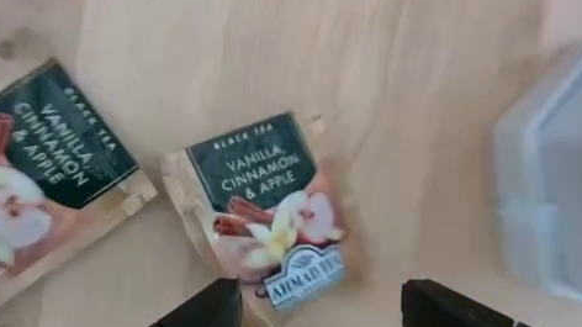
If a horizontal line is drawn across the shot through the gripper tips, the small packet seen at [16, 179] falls above it.
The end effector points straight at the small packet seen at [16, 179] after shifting 3.7 in left and 0.9 in up.
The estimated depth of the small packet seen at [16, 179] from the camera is 4.9 in.
